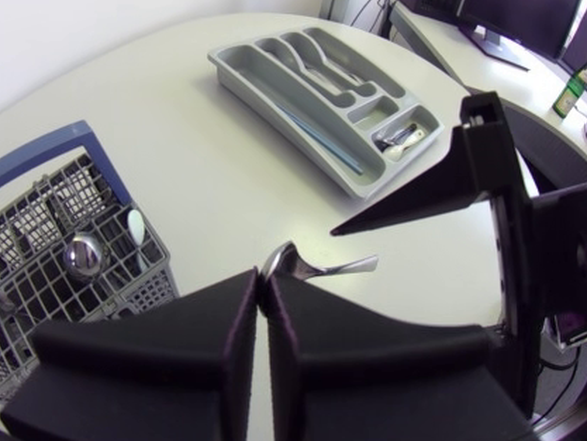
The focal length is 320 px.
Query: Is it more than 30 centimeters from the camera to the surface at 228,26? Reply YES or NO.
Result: YES
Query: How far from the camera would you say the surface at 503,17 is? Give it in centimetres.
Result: about 80.2 centimeters
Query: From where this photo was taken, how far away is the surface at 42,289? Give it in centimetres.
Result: about 18.2 centimeters
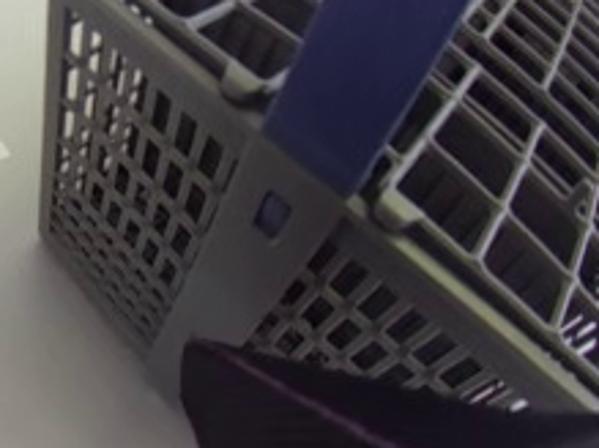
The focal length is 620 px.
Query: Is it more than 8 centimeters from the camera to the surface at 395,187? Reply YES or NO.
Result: YES
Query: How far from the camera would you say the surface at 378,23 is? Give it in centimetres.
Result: about 8.1 centimeters
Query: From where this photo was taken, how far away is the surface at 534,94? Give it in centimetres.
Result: about 13.8 centimeters
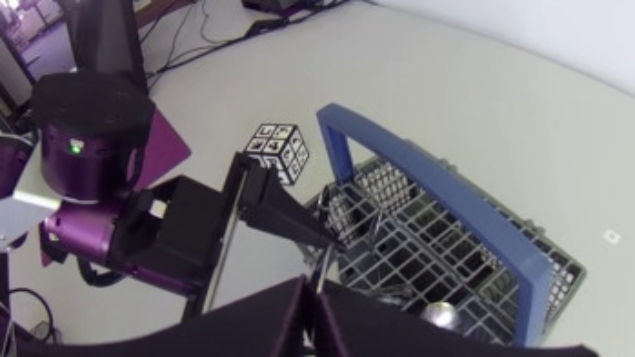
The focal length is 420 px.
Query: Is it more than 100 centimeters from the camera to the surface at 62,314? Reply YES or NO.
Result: NO
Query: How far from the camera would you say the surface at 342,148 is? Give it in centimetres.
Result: about 34.8 centimeters
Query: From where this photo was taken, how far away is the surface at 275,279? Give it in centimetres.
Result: about 47.3 centimeters
